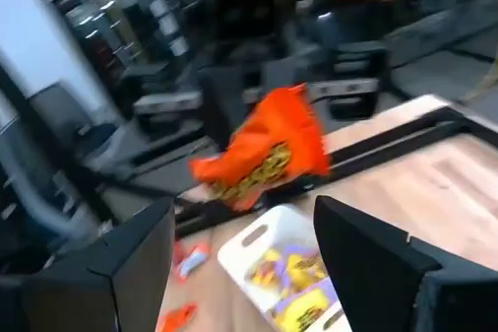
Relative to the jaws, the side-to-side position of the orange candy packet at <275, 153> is 1.6 cm right.
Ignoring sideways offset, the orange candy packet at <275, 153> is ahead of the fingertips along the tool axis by 4.4 cm.
